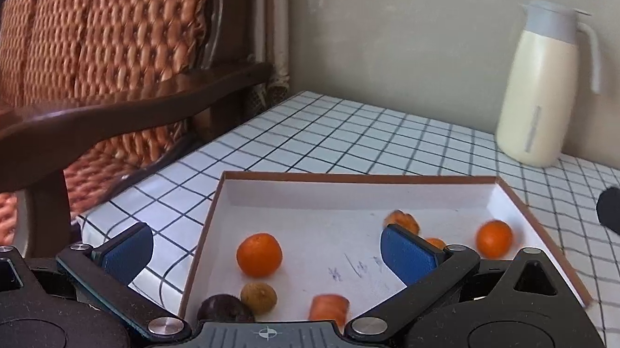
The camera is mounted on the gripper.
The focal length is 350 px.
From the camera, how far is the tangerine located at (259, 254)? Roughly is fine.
I'd say 0.29 meters.
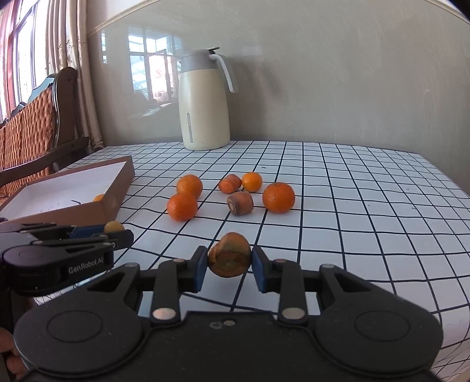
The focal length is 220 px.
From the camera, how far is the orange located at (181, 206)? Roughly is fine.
I'd say 0.27 meters.
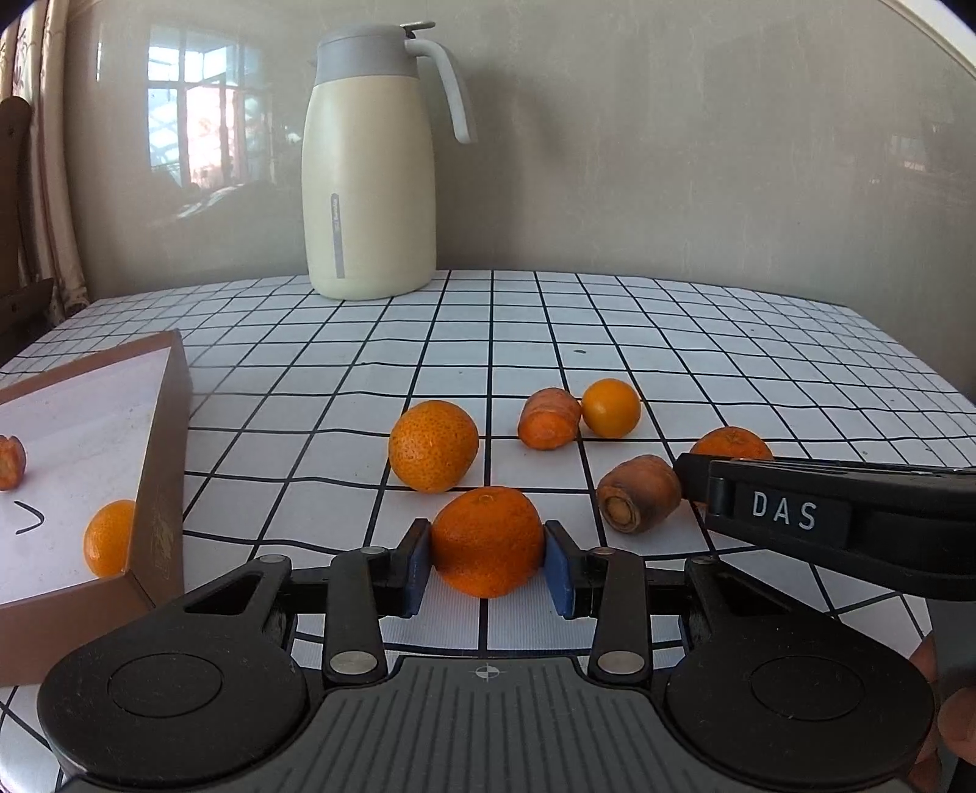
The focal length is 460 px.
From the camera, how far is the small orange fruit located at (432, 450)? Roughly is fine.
I'd say 0.18 meters.
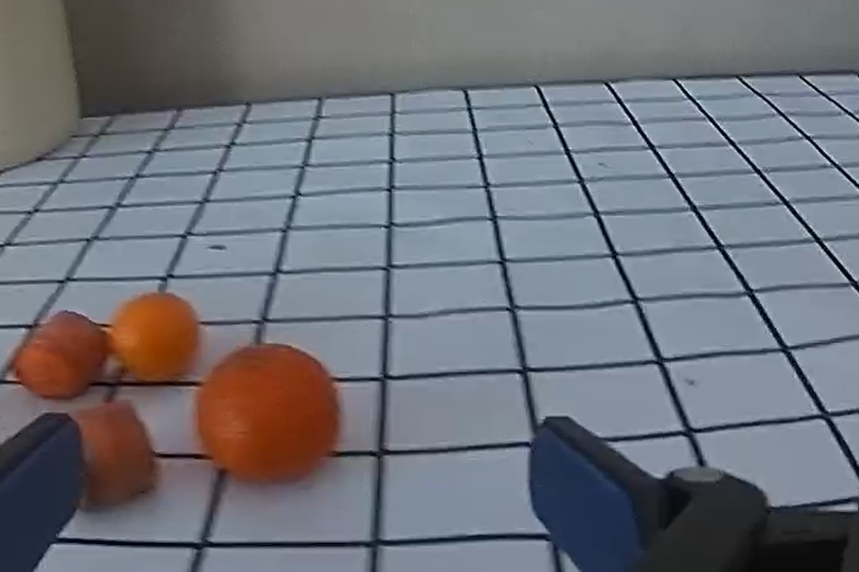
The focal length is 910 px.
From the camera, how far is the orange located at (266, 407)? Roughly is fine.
I'd say 0.25 meters.
